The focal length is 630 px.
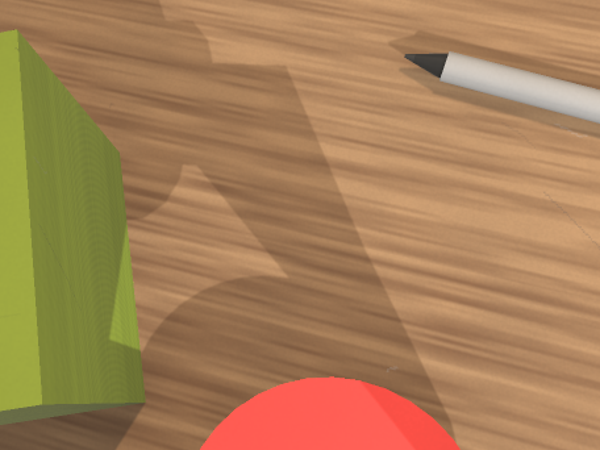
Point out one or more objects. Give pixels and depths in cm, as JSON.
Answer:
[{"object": "pen", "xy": [553, 94], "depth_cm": 17.2}]

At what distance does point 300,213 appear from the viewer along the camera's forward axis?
174 millimetres

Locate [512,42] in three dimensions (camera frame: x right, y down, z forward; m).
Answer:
(0.060, -0.051, 0.185)

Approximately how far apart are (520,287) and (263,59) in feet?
0.315

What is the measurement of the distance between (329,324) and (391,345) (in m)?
0.017

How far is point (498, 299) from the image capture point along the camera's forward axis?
6.51 inches

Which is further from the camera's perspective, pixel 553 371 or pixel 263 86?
pixel 263 86

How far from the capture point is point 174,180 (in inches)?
7.00

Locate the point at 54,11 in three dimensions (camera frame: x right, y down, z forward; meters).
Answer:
(-0.076, -0.066, 0.194)

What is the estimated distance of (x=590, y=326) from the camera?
0.534 feet

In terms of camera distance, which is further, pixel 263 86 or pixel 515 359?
pixel 263 86

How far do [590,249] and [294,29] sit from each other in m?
0.102

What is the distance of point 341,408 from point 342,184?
63 millimetres

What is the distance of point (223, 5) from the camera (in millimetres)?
192

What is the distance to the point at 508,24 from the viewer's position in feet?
0.612

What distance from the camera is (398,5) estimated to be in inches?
7.47

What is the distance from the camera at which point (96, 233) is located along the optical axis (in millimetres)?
146
